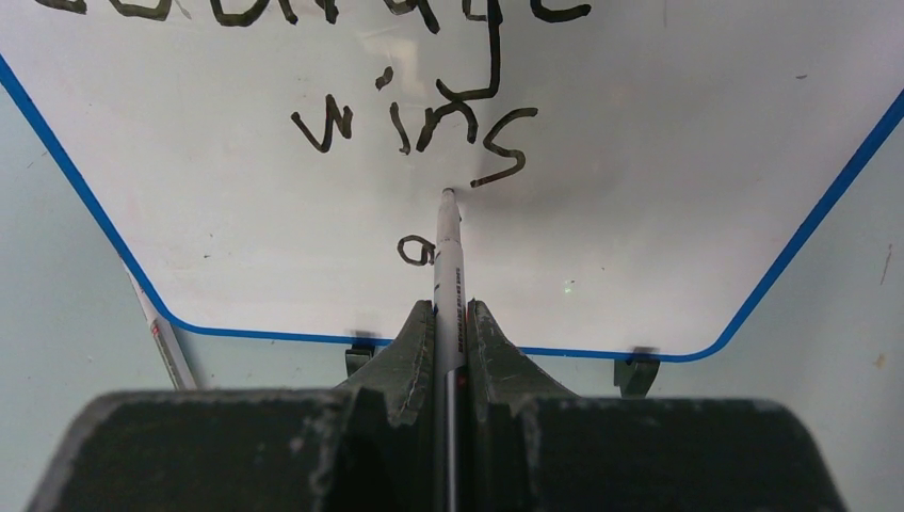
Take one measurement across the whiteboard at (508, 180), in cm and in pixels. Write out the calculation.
Actual size ≈ 29.9 cm
Edge pixels: (70, 180), (852, 180)
Size in pixels = 852 − 70 = 782 px
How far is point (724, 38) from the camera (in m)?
0.13
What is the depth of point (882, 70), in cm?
13.7
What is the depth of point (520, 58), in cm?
14.0
